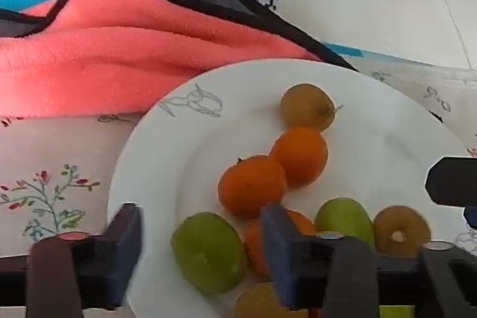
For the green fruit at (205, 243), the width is 2.7 centimeters.
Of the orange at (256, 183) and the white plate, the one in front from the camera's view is the orange.
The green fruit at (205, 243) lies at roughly 19.3 centimeters from the camera.
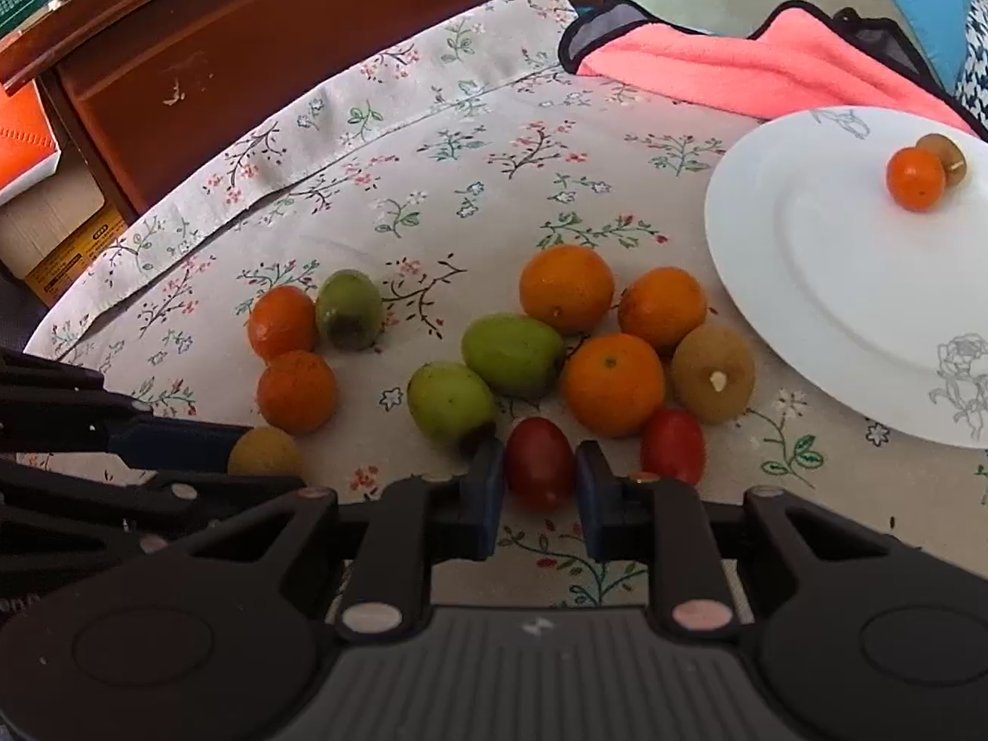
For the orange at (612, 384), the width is 3.1 centimeters.
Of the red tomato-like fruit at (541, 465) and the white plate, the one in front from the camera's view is the red tomato-like fruit.
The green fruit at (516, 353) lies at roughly 17.9 centimeters from the camera.
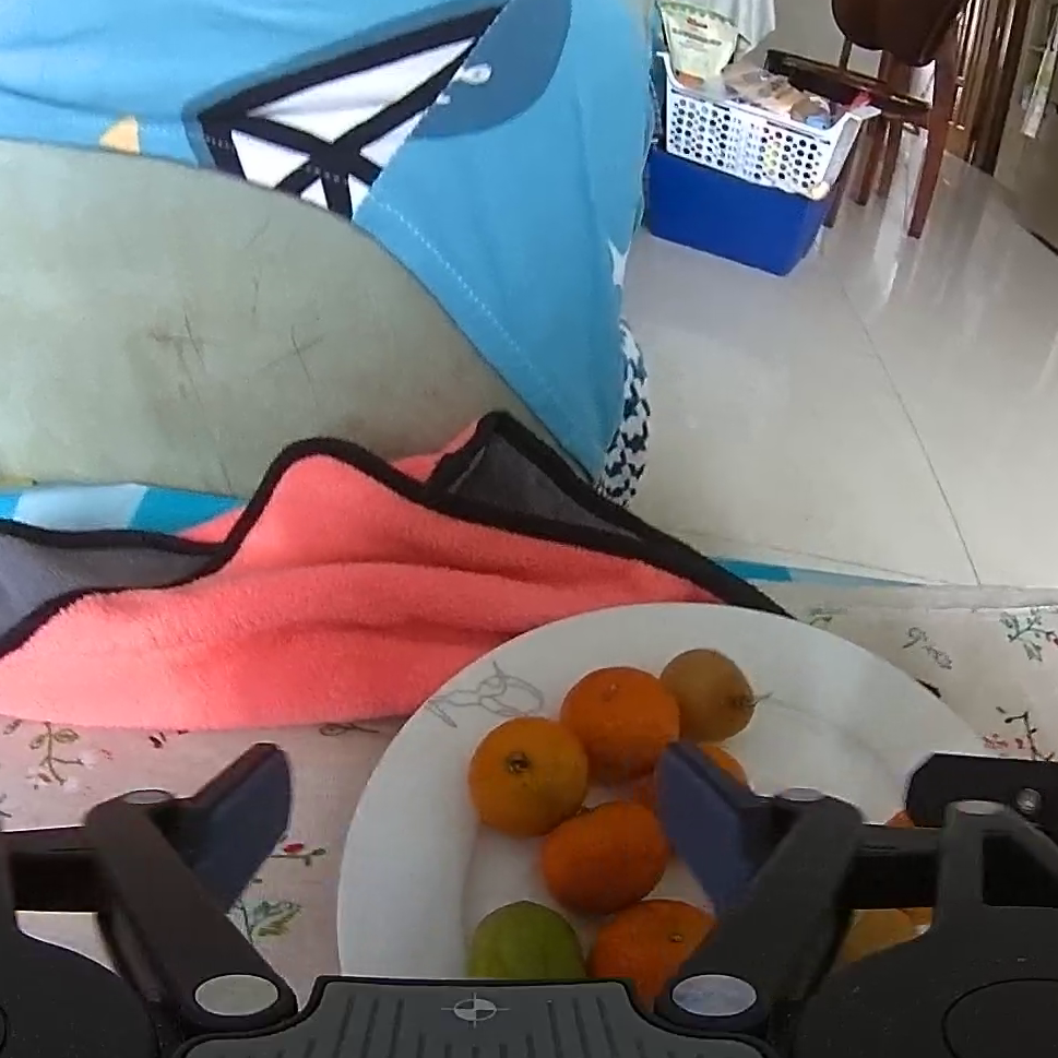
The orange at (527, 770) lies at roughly 19.8 centimeters from the camera.
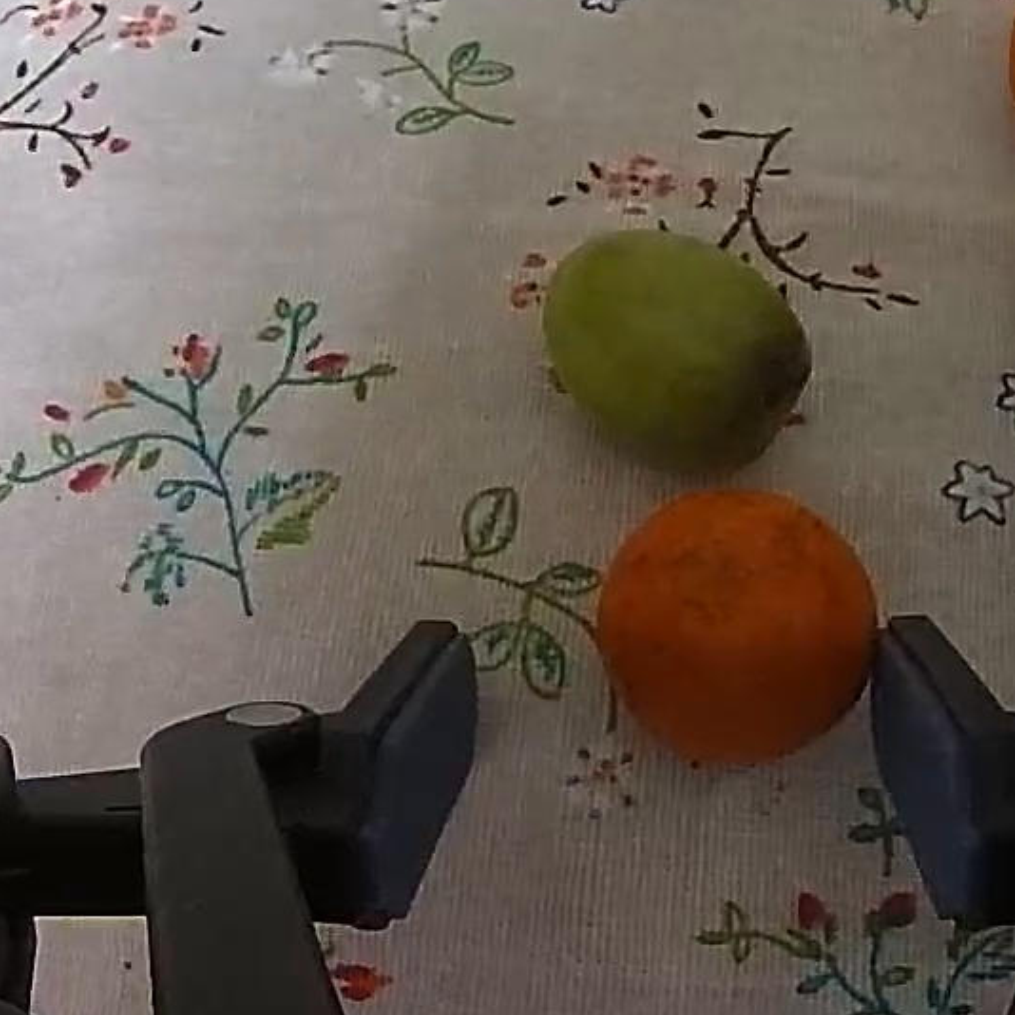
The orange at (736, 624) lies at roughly 14.7 centimeters from the camera.
